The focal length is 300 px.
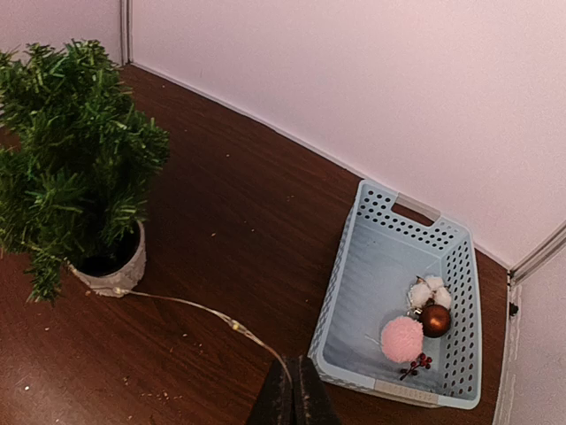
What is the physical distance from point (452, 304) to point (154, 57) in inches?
35.29

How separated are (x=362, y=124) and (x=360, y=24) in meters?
0.193

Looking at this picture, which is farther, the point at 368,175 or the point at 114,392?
the point at 368,175

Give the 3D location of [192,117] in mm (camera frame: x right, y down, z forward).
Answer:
(-202, -198, 595)

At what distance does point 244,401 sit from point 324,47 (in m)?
0.563

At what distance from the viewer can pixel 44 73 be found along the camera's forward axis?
5.65 inches

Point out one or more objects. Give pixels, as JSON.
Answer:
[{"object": "thin light wire", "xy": [235, 326]}]

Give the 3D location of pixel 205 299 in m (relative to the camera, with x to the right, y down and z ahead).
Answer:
(-0.102, 0.111, 0.353)

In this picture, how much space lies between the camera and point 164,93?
63.8 cm

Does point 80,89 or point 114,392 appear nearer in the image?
point 80,89

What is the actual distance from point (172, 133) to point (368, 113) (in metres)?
0.379

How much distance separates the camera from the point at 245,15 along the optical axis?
52.1cm

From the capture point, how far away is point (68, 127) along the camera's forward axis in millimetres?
168

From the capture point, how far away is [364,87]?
0.505 meters

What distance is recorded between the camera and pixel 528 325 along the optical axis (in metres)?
0.423

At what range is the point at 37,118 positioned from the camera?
136 millimetres

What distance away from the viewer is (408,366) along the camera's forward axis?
1.118ft

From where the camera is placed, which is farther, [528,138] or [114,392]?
[528,138]
